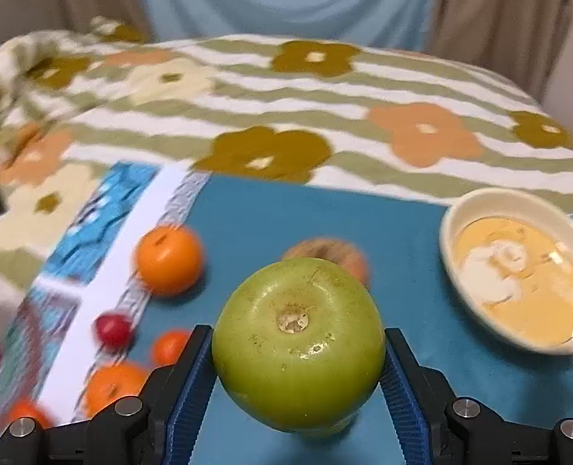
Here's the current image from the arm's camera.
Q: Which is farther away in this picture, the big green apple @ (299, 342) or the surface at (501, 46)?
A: Of the big green apple @ (299, 342) and the surface at (501, 46), the one sitting further away is the surface at (501, 46).
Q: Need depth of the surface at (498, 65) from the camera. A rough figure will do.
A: Looking through the camera, the surface at (498, 65) is about 129 centimeters away.
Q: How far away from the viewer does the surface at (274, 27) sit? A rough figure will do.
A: From where the picture was taken, the surface at (274, 27) is about 144 centimeters away.
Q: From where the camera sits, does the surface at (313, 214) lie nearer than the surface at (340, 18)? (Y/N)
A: Y
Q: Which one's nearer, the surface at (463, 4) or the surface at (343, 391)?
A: Between the surface at (463, 4) and the surface at (343, 391), the one more in the foreground is the surface at (343, 391).
